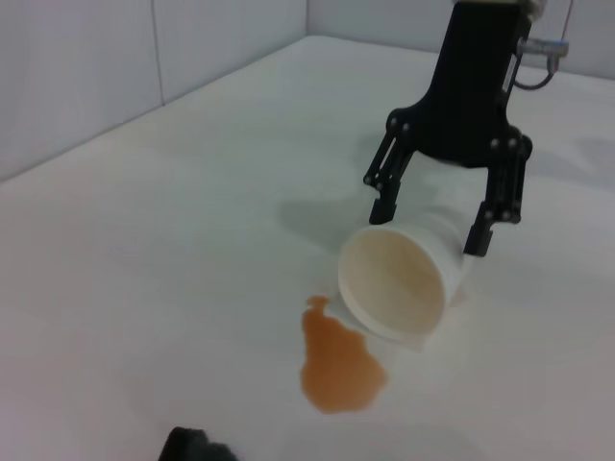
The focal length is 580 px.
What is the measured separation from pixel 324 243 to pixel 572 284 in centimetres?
17.6

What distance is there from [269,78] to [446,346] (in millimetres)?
502

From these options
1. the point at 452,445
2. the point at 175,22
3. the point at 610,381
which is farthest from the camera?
the point at 175,22

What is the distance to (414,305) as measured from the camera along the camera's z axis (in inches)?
14.23

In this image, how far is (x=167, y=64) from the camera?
2.136 ft

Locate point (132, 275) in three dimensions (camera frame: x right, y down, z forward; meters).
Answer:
(-0.115, 0.029, 0.400)

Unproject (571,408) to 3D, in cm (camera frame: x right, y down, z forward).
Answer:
(14.5, 9.4, 31.7)

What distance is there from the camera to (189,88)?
69.8cm

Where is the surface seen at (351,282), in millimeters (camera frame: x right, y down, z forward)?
(32, 32, 376)

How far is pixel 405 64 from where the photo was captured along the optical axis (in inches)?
32.72

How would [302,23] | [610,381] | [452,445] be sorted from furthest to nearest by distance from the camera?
1. [302,23]
2. [610,381]
3. [452,445]

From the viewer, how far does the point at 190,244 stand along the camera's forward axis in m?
0.433

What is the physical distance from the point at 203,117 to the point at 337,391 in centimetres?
40.4

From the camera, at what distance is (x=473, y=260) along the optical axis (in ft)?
1.383

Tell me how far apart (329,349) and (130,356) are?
0.376ft

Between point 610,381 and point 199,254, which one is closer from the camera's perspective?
point 610,381

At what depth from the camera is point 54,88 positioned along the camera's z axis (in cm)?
52.1

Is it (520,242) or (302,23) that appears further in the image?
(302,23)

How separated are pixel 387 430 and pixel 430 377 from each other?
4.6cm

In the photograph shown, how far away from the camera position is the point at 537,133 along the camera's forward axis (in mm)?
638

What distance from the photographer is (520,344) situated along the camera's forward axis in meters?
0.358

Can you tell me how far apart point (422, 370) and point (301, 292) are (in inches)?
3.80

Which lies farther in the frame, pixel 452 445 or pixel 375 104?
pixel 375 104
